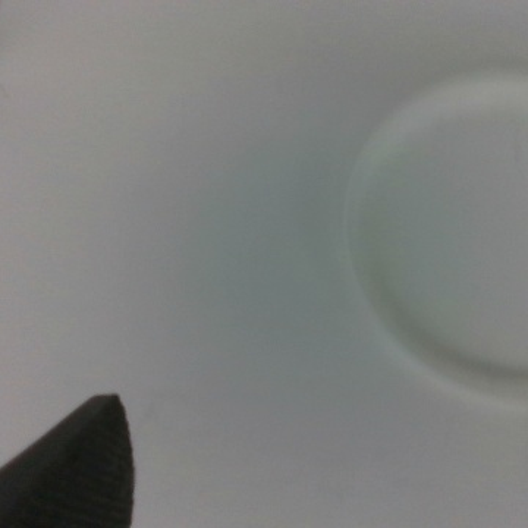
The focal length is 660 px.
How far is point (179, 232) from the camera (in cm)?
35.8
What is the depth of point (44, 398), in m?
0.331
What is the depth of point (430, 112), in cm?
38.4
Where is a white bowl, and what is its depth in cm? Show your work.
Location: (522, 242)
Edges: (522, 78), (522, 390)
Apparent size = 390 − 78 = 312 px
Real size ≈ 18.2 cm
Depth = focal length × real size ÷ apparent size = 660 × 18.2 ÷ 312 = 38.5 cm
